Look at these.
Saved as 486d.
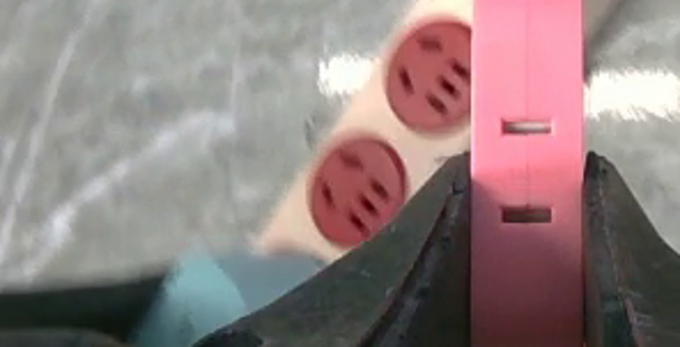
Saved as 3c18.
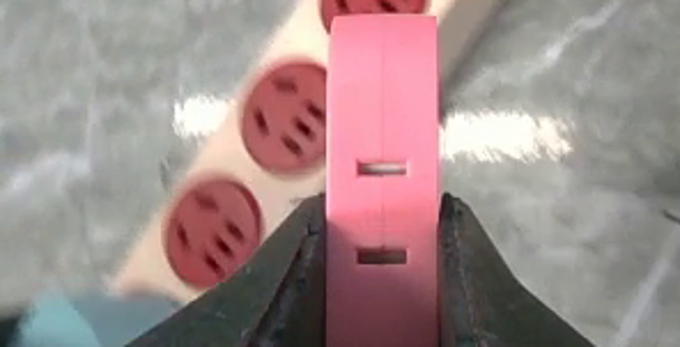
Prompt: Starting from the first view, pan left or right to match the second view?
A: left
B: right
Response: B

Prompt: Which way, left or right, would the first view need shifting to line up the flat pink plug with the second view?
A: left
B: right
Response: A

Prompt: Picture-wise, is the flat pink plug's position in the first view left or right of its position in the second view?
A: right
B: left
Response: A

